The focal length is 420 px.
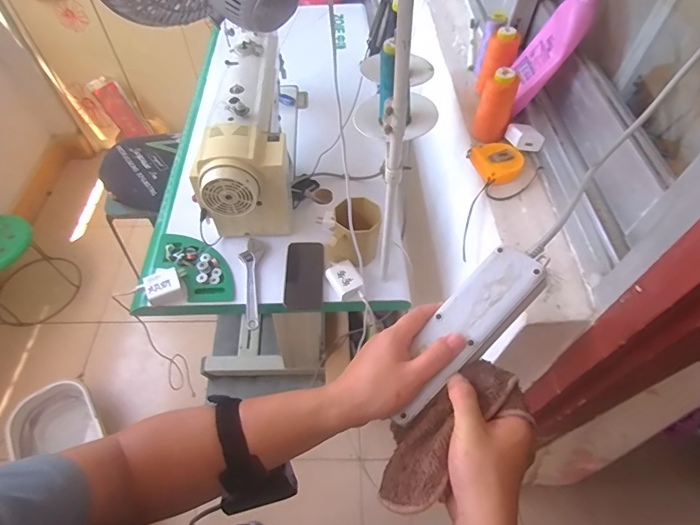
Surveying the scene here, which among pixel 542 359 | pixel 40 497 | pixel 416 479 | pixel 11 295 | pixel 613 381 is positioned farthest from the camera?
pixel 11 295

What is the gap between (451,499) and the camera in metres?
0.35

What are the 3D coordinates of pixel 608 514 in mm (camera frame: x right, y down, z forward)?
(741, 728, 1272)

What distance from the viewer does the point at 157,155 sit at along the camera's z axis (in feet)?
4.33

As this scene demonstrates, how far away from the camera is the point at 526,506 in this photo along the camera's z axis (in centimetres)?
140.0

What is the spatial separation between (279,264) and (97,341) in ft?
3.69

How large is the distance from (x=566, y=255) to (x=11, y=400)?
67.95 inches

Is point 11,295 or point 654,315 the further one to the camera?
point 11,295

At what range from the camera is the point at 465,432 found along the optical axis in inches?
13.61

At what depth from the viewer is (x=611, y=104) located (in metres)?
0.60

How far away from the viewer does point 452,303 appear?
41.6 centimetres

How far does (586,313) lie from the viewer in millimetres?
530

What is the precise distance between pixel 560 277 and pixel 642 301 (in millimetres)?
118

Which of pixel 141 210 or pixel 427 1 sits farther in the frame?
pixel 141 210

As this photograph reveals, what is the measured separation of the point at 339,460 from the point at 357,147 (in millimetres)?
950

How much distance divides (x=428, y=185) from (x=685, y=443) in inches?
45.96

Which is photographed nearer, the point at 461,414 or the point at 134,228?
the point at 461,414

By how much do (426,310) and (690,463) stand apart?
138.1cm

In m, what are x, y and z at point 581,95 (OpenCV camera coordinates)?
(0.330, -0.240, 0.631)

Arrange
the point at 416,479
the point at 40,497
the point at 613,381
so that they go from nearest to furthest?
the point at 40,497 < the point at 416,479 < the point at 613,381

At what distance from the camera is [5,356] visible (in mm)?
1432

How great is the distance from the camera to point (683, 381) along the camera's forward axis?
2.501ft

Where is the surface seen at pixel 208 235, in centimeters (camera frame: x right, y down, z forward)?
(-27.7, -5.2, 80.0)
